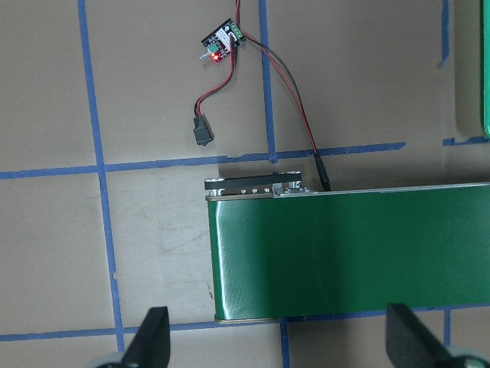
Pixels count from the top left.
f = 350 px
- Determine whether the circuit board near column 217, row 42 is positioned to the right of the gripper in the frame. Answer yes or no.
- No
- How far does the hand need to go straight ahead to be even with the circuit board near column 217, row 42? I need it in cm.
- 33.7 cm
